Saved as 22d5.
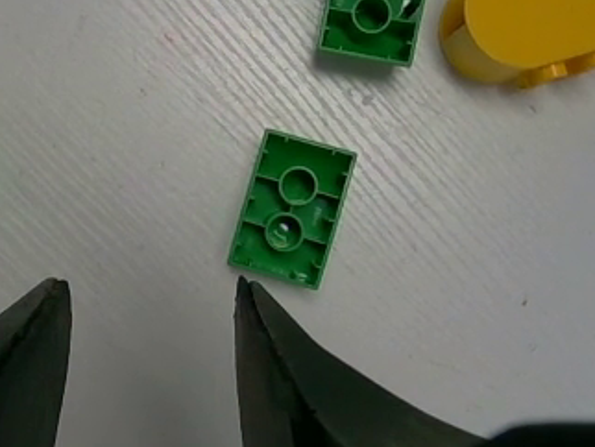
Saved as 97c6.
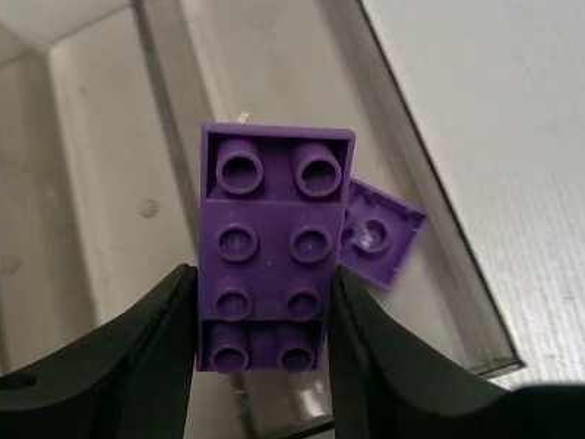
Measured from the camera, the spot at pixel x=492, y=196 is 0.226 m away.
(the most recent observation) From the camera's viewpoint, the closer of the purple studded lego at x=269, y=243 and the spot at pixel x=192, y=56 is the purple studded lego at x=269, y=243.
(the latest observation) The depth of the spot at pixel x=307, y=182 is 0.124 m.
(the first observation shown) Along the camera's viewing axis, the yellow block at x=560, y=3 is 0.240 m out.
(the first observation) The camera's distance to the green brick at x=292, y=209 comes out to 0.248 m.
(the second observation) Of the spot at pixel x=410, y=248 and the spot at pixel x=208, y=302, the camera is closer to the spot at pixel x=208, y=302.
